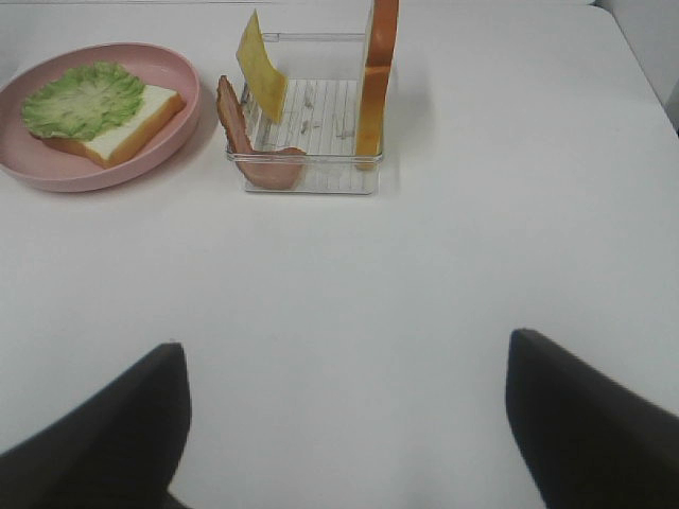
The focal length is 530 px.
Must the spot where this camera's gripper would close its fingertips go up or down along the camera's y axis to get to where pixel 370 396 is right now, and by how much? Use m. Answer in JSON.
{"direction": "down", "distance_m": 0.075}

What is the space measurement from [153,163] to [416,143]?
0.245 metres

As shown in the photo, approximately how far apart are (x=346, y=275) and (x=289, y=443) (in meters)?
0.133

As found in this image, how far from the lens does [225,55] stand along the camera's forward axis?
0.608 m

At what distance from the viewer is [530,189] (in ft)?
1.534

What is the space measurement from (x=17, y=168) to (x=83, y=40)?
0.731 ft

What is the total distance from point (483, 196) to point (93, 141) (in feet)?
1.151

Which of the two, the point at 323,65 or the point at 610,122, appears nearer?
the point at 610,122

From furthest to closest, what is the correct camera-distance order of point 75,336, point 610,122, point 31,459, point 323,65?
point 323,65
point 610,122
point 75,336
point 31,459

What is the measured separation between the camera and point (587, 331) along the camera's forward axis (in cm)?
37.9

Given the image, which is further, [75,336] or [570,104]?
[570,104]

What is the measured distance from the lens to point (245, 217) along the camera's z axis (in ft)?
1.493

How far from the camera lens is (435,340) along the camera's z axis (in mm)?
376

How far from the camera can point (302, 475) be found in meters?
0.322

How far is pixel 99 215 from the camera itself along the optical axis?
46.0 cm

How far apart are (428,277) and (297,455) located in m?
0.162

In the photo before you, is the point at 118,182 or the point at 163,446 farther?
the point at 118,182

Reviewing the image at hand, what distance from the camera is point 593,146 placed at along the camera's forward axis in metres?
0.500

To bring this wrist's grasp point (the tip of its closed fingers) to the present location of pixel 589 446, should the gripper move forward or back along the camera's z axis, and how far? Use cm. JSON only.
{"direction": "back", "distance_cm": 3.4}

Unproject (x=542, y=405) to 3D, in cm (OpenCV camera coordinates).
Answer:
(3.9, 3.3, 10.2)

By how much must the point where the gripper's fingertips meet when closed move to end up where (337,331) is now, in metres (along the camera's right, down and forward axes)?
(-0.001, 0.038, 0.263)

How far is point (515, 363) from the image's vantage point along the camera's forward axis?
4.49 inches

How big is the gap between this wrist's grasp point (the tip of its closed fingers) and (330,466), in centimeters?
23.2

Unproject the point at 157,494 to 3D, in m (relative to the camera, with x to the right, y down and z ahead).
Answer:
(-0.034, 0.049, 0.101)

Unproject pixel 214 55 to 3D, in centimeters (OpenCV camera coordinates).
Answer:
(-14.2, -20.5, 60.8)

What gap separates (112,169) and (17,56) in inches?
10.87

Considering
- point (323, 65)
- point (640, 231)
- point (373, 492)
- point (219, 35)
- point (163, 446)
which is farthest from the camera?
point (219, 35)
